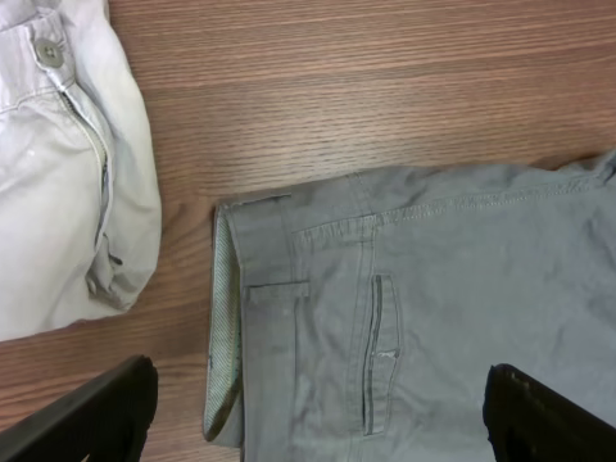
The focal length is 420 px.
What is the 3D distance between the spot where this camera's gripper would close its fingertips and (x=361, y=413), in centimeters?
28.8

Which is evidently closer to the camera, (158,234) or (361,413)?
(158,234)

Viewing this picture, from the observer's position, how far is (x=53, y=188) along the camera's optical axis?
0.889ft

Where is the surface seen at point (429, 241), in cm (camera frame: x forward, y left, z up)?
(35.8, -10.5, -1.0)

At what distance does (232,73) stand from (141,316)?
0.681 feet

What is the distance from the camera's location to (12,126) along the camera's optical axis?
0.279 metres

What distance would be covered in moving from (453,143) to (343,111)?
10.3 cm

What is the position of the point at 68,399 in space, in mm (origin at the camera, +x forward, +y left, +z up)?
(72, 41, -29)

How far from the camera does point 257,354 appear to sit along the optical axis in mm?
336

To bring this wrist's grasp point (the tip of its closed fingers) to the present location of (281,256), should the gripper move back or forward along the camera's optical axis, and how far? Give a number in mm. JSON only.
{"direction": "forward", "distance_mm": 244}

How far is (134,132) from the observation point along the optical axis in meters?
0.298

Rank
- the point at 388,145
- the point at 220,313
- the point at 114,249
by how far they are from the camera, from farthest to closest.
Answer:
the point at 388,145
the point at 220,313
the point at 114,249

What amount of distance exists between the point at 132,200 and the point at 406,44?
0.258 m

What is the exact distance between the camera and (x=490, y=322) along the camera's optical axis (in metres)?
0.368

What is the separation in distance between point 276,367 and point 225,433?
6.7 cm

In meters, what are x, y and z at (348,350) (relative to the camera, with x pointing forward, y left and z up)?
(0.349, -0.034, -0.101)

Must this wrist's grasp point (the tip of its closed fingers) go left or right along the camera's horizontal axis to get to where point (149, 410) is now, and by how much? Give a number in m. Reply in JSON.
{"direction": "left", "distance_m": 0.039}

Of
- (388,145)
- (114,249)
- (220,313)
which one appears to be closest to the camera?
(114,249)

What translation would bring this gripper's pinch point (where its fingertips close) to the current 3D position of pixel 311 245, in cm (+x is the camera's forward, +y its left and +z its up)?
(24.7, 0.0, 2.2)

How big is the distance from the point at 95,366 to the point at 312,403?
6.93 inches

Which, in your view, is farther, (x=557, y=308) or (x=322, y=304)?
(x=557, y=308)

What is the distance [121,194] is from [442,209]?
0.837ft

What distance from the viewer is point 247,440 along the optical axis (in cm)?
33.3

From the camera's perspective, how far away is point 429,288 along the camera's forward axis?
359mm

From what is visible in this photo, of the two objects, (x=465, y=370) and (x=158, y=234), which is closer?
(x=158, y=234)

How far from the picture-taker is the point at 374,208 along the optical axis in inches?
13.73

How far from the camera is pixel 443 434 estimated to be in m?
0.361
